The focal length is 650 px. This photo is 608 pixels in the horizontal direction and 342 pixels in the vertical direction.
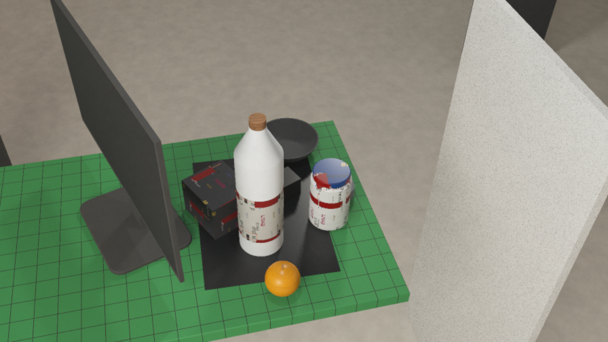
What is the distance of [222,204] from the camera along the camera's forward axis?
1.25m

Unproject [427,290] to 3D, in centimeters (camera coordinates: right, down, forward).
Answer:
(38.9, 37.6, 202.8)

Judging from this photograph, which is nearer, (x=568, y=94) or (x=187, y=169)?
(x=568, y=94)

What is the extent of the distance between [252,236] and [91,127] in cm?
40.7

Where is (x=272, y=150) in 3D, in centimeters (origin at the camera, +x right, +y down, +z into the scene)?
(-5.4, -3.6, 111.1)

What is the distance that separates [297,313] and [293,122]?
51.1 centimetres

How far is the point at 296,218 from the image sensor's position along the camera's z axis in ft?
4.41

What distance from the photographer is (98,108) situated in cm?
116.8

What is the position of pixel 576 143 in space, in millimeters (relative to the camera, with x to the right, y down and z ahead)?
(494, -50, 1170)

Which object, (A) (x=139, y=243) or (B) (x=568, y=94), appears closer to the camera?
(B) (x=568, y=94)

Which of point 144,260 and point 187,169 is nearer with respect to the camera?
point 144,260

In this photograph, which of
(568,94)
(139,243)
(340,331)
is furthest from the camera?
(340,331)

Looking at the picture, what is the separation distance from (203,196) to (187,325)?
0.830 feet

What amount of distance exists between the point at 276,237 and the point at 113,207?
14.06 inches

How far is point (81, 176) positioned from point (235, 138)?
357mm

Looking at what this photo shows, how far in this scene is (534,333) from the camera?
1.43 metres

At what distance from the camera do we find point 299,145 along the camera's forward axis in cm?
150.4

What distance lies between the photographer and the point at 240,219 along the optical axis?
1223 mm

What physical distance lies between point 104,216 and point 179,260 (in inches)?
13.36

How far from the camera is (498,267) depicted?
1540 mm

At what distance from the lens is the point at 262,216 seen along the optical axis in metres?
1.19

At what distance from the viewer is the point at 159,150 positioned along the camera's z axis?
2.921ft

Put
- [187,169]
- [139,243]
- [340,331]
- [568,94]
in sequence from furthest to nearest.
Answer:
[340,331] > [187,169] > [139,243] > [568,94]
